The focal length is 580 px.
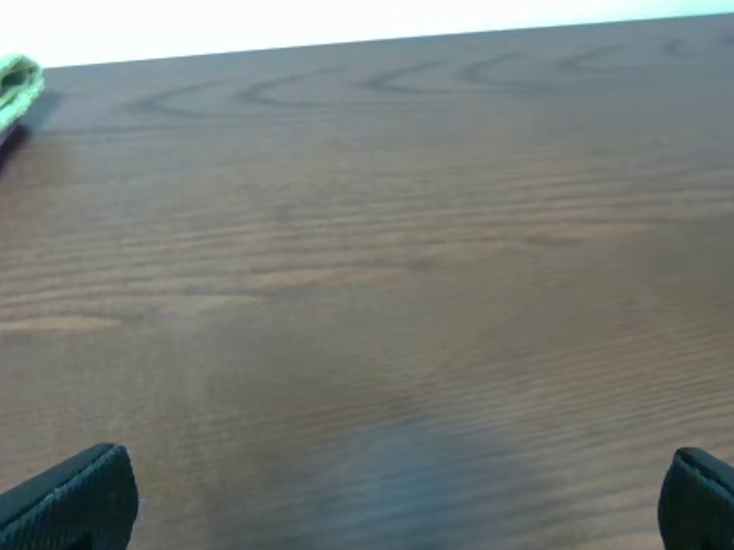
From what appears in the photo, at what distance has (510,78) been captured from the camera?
0.537 metres

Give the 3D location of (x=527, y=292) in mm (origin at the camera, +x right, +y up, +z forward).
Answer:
(93, -10, 328)

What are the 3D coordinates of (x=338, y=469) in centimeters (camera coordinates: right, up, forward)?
(-1.2, -8.4, 25.0)

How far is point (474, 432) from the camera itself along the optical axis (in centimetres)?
26.2

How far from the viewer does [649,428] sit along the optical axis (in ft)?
0.858

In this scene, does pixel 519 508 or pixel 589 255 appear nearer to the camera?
pixel 519 508

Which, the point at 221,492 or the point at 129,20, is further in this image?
the point at 129,20

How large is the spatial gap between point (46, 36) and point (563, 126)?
1.583ft

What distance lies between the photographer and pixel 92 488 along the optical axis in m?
0.085

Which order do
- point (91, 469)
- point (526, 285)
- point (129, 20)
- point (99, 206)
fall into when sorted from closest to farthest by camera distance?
point (91, 469)
point (526, 285)
point (99, 206)
point (129, 20)

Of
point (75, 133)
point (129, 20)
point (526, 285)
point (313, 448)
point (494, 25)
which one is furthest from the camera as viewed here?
point (494, 25)

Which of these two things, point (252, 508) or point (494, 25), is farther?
point (494, 25)

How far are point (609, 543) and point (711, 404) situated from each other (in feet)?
0.315

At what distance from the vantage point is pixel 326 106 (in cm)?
49.3

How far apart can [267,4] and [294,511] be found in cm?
50.4

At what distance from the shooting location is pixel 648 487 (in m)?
0.241

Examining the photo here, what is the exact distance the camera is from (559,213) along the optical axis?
0.383 m

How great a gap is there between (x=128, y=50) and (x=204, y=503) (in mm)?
488

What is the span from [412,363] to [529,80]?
1.174ft

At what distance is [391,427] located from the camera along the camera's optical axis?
26.5 centimetres

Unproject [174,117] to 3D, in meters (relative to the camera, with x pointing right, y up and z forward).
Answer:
(-0.158, 0.129, 0.479)

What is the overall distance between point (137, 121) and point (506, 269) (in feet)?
1.064

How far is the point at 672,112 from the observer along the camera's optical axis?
491 millimetres
